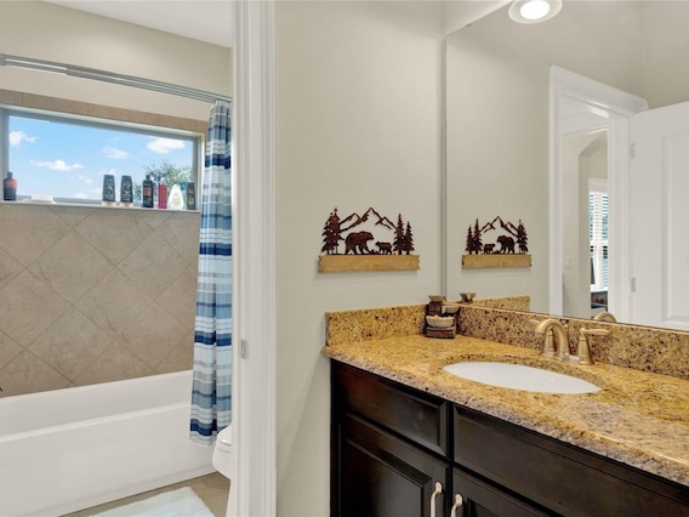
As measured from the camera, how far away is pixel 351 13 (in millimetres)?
1526

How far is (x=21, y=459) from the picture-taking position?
1.94 meters

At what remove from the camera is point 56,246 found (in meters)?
2.68

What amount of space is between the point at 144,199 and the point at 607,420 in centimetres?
293

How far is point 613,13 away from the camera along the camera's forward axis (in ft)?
4.27

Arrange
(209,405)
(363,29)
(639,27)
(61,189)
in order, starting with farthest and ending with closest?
(61,189), (209,405), (363,29), (639,27)

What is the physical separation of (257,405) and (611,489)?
97cm

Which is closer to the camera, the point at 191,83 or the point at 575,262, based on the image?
the point at 575,262

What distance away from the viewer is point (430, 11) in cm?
174

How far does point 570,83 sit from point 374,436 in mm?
1307

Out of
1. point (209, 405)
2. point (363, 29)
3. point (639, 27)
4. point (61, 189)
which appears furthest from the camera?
point (61, 189)

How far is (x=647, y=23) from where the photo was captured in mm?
1221

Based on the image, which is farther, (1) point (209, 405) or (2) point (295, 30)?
(1) point (209, 405)

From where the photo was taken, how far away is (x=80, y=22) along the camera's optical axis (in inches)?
107

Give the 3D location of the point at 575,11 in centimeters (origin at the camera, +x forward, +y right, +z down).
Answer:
(140, 75, -80)

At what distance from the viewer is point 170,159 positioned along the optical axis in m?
3.17

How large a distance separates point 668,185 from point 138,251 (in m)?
2.91

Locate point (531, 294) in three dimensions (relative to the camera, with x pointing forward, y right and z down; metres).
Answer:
(1.54, 0.67, 0.13)

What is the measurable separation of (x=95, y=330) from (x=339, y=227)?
214 centimetres

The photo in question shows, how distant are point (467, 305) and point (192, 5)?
2.50m

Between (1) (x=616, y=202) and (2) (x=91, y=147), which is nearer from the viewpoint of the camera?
(1) (x=616, y=202)

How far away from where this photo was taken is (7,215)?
2536 millimetres

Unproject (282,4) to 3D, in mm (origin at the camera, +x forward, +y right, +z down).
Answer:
(1396, -204, -829)
